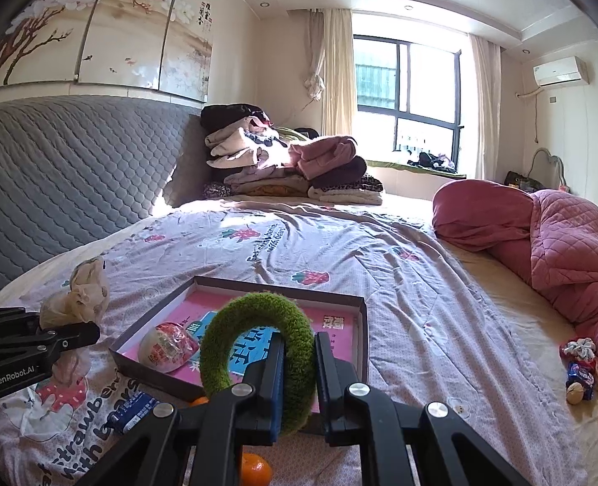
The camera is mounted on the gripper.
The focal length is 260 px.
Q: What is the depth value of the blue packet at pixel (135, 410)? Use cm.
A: About 16.6 cm.
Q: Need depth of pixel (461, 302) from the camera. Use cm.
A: 40.2 cm from the camera.
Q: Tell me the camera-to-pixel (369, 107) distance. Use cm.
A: It's about 307.5 cm away.
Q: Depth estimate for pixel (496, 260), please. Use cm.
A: Pixel (496, 260) sits about 63.3 cm away.
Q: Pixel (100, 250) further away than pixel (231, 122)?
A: no
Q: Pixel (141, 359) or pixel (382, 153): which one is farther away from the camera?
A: Pixel (382, 153) is the more distant one.
